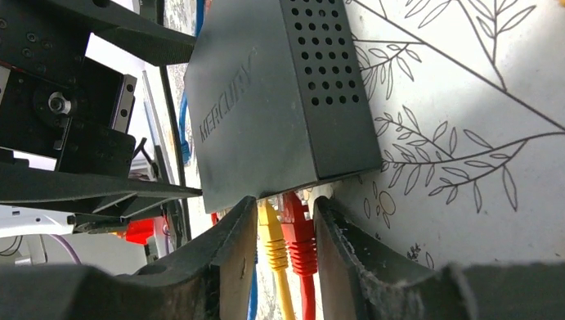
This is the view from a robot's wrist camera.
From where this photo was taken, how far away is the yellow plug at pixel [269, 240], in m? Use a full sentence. Relative to the camera, the yellow plug at pixel [269, 240] sits at a depth of 0.162 m.
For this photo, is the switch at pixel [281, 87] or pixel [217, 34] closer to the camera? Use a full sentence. The switch at pixel [281, 87] and pixel [217, 34] differ in depth, and the closer of them is the switch at pixel [281, 87].
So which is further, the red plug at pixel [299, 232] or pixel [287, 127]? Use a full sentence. As for the red plug at pixel [299, 232] and pixel [287, 127], the farther away is the red plug at pixel [299, 232].
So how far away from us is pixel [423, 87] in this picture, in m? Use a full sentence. The picture puts pixel [423, 87] at a depth of 0.095 m.
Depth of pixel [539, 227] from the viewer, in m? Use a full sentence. From the lens, pixel [539, 227] is about 0.073 m away.
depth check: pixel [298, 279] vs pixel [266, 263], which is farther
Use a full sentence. For pixel [298, 279] versus pixel [266, 263], the deeper object is pixel [266, 263].
